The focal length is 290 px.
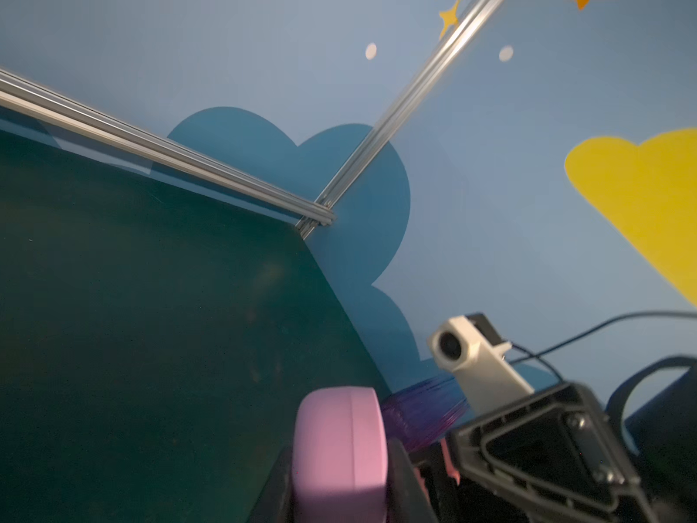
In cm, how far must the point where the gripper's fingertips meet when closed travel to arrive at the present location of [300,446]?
1.8

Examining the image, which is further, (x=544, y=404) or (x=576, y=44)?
(x=576, y=44)

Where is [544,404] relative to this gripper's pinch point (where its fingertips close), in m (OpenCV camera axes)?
(0.107, 0.009, 0.063)

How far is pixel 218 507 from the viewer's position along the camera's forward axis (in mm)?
274

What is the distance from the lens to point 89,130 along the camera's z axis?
39.3 cm

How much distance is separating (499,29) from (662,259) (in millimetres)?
493

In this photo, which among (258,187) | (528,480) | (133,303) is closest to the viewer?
(528,480)

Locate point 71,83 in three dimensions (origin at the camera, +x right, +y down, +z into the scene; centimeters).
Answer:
(-37.2, -22.2, 39.8)

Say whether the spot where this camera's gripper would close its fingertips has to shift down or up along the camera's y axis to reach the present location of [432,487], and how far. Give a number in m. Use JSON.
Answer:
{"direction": "down", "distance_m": 0.090}

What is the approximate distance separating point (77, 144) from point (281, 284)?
378 mm

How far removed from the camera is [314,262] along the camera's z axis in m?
0.783

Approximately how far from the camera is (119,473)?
237 millimetres

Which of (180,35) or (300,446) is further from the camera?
(180,35)

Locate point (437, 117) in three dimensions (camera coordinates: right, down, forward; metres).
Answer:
(0.196, -0.294, 0.697)

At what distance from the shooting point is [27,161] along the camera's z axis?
0.377 metres

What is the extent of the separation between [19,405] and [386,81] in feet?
2.429

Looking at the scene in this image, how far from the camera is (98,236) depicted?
0.377 metres

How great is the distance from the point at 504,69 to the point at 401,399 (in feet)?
2.092

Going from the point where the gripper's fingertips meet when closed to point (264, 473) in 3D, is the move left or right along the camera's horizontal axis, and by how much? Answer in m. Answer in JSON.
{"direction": "left", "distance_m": 0.097}

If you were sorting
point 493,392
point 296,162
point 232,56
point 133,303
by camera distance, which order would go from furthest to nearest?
point 296,162 > point 232,56 > point 133,303 > point 493,392

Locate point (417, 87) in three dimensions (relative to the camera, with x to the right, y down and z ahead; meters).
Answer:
(0.151, -0.358, 0.706)

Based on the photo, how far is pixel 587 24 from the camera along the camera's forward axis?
0.576 m

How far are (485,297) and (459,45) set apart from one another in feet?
1.634

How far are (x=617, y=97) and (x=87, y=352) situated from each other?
836 millimetres

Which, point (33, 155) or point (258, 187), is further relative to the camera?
point (258, 187)

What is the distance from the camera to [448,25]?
66.2 centimetres

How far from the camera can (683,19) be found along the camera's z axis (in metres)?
0.523
